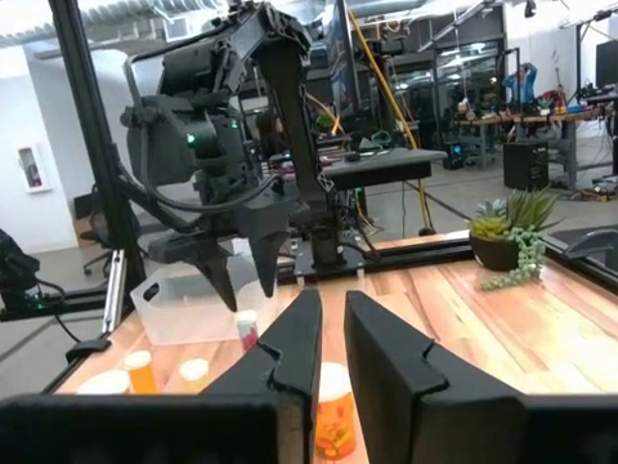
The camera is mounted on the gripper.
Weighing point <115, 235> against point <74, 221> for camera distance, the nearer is point <115, 235>.
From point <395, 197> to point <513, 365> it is 3.33 meters.
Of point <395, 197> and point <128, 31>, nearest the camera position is point <395, 197>.
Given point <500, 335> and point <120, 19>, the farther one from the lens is point <120, 19>.
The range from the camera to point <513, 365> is 0.44 meters.
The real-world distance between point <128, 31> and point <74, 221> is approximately 2.07 meters.
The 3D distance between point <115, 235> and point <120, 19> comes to 4.11 meters.
